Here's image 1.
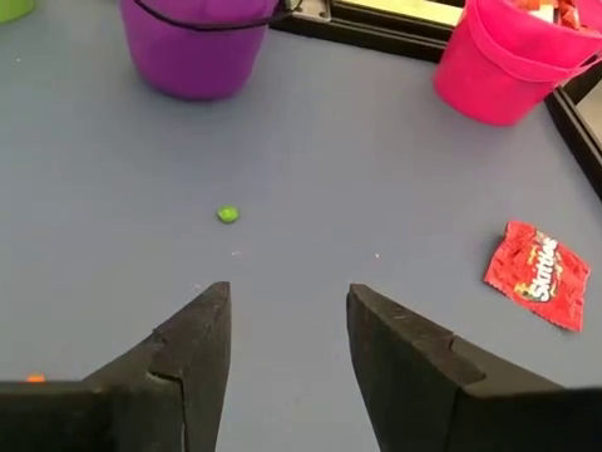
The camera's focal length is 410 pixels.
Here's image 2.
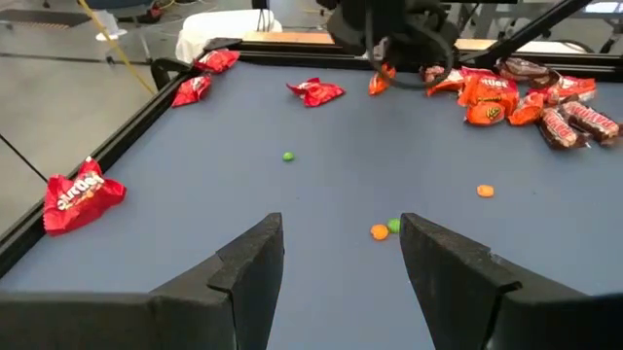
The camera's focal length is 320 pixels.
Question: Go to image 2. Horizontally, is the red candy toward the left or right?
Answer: Left

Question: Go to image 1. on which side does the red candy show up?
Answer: Right

